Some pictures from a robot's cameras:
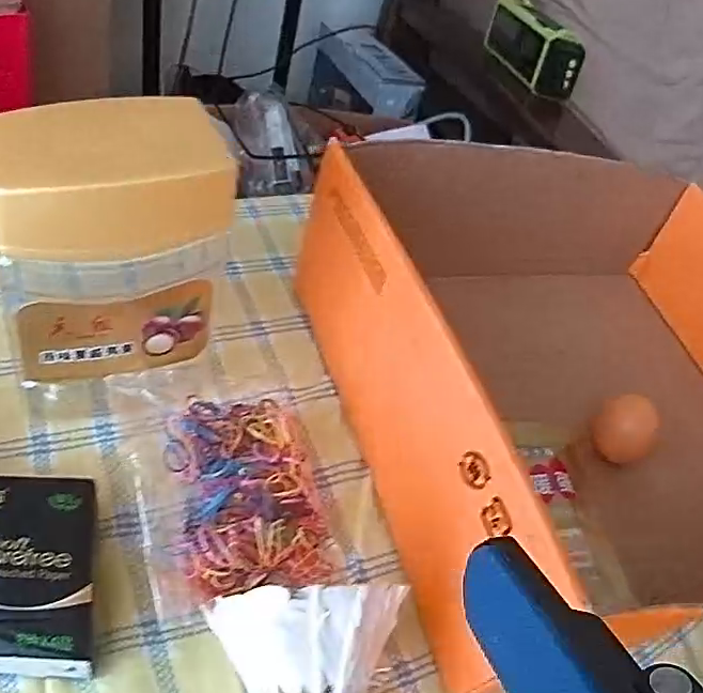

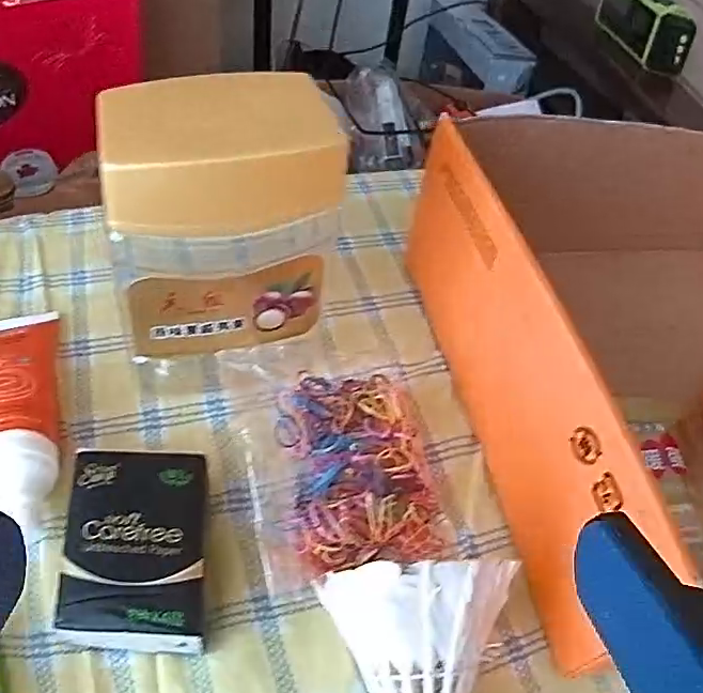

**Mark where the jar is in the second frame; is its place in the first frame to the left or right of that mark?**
left

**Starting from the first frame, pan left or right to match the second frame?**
left

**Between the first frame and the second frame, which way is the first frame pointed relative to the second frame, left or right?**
right

